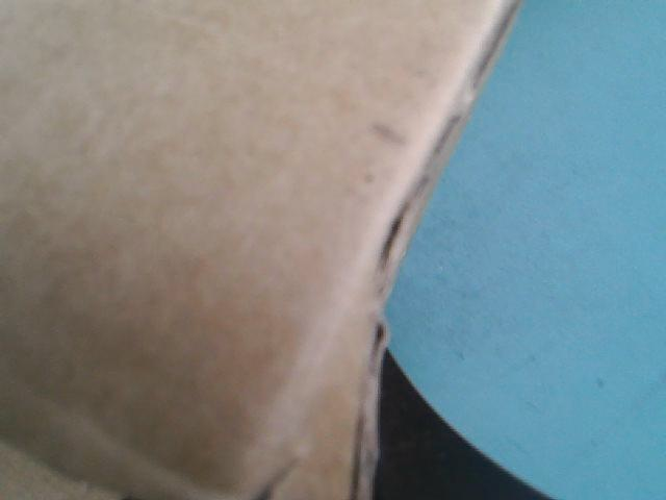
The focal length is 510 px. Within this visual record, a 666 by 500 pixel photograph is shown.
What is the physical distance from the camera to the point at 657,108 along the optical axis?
0.284 m

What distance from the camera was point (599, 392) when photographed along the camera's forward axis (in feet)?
0.876

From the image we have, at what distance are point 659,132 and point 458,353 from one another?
0.163 meters

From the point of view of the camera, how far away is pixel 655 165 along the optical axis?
280 millimetres

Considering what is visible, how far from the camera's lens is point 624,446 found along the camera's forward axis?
26.5cm

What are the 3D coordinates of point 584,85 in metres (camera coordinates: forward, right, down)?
(0.286, 0.139, -0.077)

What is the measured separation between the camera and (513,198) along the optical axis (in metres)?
0.278

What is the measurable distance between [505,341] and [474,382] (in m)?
0.027

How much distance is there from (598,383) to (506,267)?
75mm

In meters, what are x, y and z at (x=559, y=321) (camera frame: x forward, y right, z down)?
(0.270, 0.119, 0.050)

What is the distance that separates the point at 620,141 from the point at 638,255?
0.205 feet

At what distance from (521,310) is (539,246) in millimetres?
36

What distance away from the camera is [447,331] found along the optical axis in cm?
26.8

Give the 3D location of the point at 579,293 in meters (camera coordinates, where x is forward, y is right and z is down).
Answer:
(0.272, 0.130, 0.035)

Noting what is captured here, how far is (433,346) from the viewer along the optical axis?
0.267 m

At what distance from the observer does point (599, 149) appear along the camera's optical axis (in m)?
0.281

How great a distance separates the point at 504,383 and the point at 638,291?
8.6cm

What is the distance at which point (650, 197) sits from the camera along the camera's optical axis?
0.912ft

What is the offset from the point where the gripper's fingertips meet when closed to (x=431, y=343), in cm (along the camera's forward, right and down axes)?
(14.5, 5.0, 2.9)

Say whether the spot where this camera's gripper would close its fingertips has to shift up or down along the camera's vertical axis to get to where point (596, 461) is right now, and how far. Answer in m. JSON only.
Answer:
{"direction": "down", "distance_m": 0.088}

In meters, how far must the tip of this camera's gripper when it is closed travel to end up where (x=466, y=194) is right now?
0.178
